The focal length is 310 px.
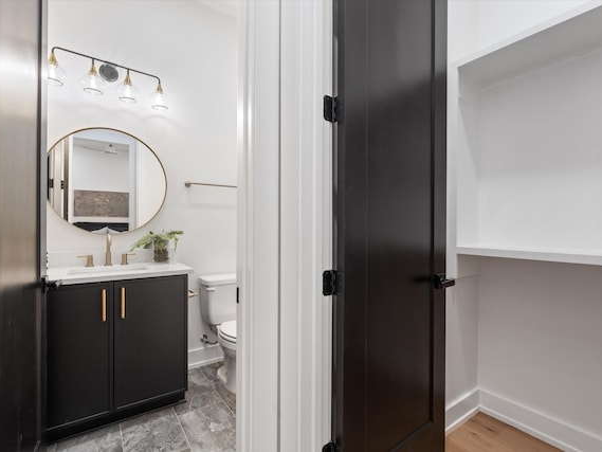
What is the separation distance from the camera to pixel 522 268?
5.86 ft

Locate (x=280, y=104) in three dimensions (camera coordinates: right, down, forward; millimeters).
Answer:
(-72, -428, 1096)

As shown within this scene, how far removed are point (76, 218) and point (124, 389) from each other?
3.75ft

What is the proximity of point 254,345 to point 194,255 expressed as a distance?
158cm

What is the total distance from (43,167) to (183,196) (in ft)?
3.86

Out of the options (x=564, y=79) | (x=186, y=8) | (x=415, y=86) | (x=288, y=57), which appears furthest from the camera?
(x=186, y=8)

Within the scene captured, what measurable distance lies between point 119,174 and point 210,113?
2.85 ft

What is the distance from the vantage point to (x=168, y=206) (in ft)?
7.84

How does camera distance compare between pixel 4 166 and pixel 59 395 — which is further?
pixel 59 395

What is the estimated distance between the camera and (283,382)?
1.09 metres

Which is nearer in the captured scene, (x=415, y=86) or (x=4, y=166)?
(x=4, y=166)

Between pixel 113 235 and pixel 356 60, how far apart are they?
6.50 ft

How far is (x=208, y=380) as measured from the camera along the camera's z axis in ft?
7.44

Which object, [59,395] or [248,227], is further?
[59,395]

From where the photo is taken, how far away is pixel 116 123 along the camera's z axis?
219cm

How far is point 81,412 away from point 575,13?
2939 millimetres

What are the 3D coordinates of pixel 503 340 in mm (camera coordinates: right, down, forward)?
(1181, 668, 1851)

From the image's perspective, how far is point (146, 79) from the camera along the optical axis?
2.30m

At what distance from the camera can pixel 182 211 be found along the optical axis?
245cm

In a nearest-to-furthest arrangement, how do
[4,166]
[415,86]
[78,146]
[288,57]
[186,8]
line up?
[4,166]
[288,57]
[415,86]
[78,146]
[186,8]

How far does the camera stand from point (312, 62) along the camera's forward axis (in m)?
1.06

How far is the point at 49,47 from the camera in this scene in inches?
77.3

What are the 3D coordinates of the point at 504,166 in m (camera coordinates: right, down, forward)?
(1.17, -0.34, 1.82)
